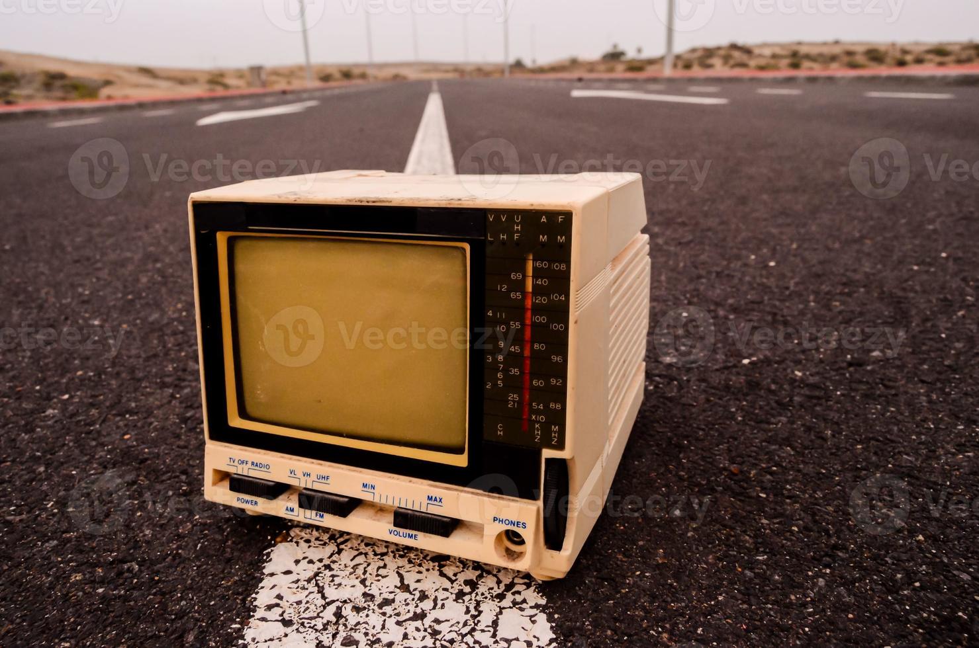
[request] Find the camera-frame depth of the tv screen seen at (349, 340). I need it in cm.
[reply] Somewhere near 32.2 cm.
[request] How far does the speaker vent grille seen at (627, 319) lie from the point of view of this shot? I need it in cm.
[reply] It's about 37.0 cm away.
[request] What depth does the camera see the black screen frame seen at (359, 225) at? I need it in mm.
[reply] Roughly 298 mm.
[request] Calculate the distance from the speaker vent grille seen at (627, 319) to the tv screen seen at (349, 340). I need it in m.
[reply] 0.136 m or so.
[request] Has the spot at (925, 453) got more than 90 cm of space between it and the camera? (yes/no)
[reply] no
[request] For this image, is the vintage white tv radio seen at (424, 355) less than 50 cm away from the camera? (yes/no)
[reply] yes
